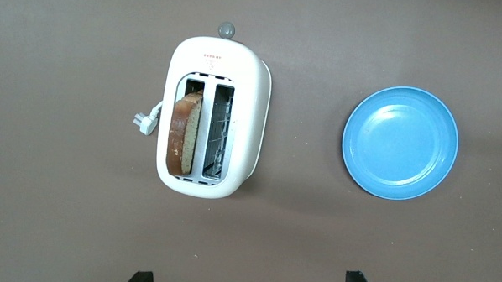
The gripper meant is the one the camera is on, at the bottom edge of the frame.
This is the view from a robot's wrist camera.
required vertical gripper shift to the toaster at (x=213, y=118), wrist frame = Up: 3.5 inches.
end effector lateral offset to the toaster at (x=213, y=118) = Left: 2.8 inches.
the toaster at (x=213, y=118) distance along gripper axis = 11.6 inches.
